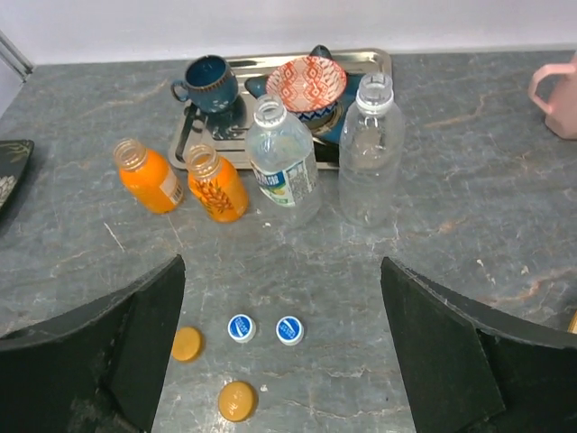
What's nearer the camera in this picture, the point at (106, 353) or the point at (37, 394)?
The point at (37, 394)
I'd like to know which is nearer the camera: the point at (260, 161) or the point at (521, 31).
The point at (260, 161)
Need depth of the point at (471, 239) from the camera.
42.8 cm
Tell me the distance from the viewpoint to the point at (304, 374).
38.5 cm
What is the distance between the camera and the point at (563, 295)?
38.2 cm
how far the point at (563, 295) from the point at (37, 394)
47.6 cm
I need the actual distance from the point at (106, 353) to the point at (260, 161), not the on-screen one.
28.8 cm
